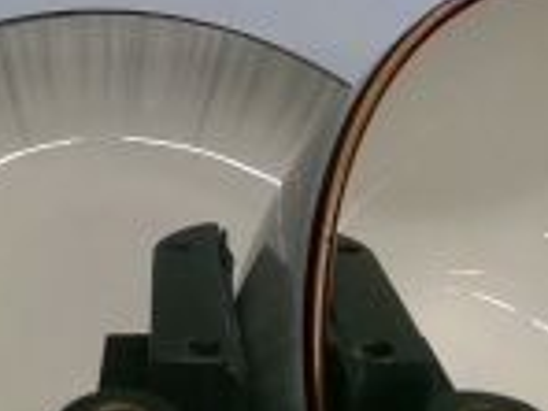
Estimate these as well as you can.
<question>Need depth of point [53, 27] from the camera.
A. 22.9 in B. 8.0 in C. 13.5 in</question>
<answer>B.</answer>
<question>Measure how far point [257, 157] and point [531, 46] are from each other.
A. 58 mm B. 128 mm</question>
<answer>B.</answer>
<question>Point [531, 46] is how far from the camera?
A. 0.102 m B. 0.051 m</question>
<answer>A.</answer>
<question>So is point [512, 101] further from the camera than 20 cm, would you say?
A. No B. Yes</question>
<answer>A.</answer>
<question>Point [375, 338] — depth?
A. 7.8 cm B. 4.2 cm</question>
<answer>A.</answer>
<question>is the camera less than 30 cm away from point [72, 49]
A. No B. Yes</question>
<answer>B.</answer>
